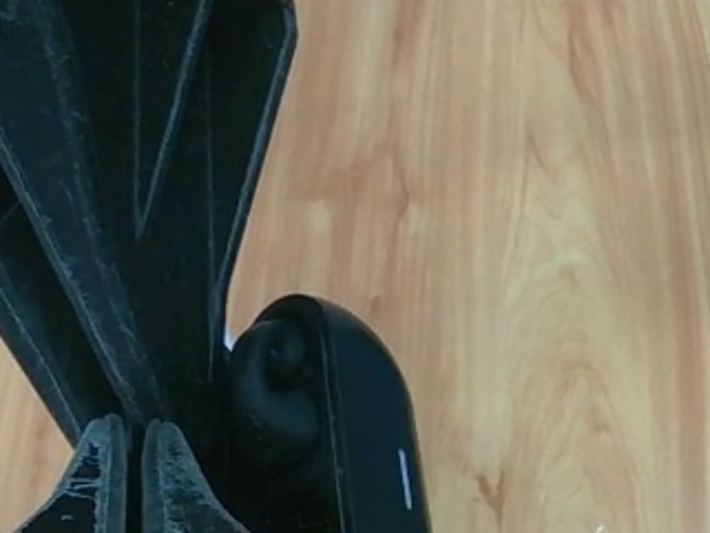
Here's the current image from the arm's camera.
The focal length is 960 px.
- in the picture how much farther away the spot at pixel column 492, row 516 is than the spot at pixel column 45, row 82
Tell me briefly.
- Approximately 30.3 cm.
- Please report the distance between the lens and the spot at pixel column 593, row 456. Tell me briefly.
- 42.8 cm, roughly.
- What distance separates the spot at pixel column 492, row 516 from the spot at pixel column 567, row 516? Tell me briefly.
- Straight line: 3.0 cm.
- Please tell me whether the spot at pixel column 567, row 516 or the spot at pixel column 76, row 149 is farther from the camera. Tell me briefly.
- Looks like the spot at pixel column 567, row 516.
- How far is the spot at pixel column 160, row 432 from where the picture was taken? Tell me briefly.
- Depth: 13.1 cm.
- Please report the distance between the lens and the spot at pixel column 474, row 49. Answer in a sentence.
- That's 55.6 cm.
